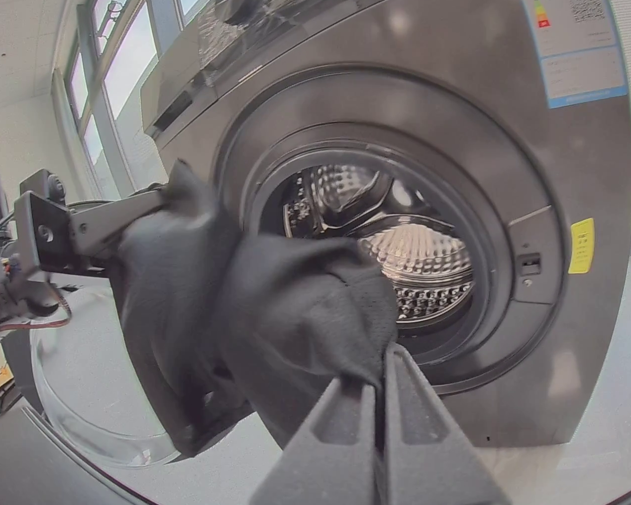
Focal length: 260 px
Estimate the distance from the camera to the spot at (580, 120). In centimetres, please. Tell me briefly.
Around 10.2 cm.
what is distance between the spot at (381, 10) and the spot at (223, 94)
In centimetres, please. Tell me briefly.
About 19.3 cm.
So how far away from us is the spot at (381, 10) in this picture, in centimetres? Tell me briefly.
13.4 cm or so.
How far away from the viewer does the spot at (446, 386) sit, in centimetres? Tell me briefly.
It's roughly 32.5 cm from the lens.
